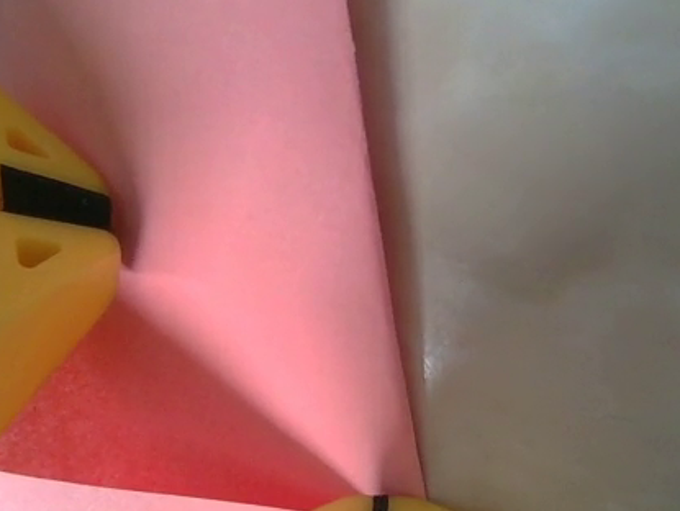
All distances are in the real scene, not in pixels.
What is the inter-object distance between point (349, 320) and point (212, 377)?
1.23 inches

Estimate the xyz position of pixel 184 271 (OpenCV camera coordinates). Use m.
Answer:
(-0.024, 0.002, 0.100)

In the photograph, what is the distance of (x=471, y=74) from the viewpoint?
2.59 inches

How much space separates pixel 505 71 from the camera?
2.51 inches

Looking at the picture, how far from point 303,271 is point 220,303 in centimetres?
1.8

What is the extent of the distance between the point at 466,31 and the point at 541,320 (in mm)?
31

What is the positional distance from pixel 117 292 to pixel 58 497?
2.70 inches

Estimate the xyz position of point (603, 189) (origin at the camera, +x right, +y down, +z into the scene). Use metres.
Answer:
(0.026, -0.006, 0.062)

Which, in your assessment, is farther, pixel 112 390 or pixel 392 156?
pixel 112 390

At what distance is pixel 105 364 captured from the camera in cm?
11.8

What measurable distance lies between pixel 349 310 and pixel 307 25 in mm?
35

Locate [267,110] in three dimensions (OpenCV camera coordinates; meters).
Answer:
(-0.009, -0.018, 0.082)

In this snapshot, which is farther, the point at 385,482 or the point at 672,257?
the point at 385,482

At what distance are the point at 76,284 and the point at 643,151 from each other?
0.238 feet

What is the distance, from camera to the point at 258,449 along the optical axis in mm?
103

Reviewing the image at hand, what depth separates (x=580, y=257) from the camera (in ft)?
0.213

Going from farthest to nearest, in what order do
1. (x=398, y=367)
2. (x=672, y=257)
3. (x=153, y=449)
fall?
(x=153, y=449) > (x=398, y=367) > (x=672, y=257)

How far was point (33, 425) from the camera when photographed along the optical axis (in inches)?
5.09

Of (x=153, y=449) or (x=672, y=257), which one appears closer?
(x=672, y=257)

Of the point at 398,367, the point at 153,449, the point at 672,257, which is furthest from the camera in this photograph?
the point at 153,449

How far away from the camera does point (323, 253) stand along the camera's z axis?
0.084 metres

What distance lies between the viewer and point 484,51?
0.211 ft

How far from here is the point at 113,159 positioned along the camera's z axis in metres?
0.102
